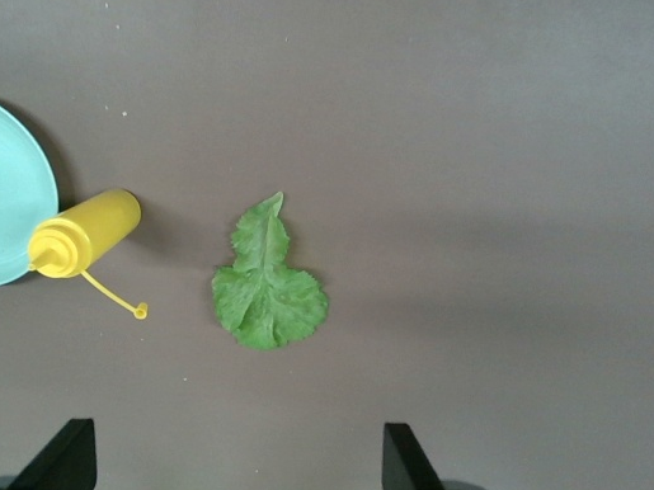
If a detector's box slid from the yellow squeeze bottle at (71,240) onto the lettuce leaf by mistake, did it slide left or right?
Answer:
Right
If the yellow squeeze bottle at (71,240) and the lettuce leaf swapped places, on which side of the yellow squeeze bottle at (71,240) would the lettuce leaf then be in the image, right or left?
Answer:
Left
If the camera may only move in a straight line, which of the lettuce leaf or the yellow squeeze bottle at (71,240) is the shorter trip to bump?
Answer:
The yellow squeeze bottle
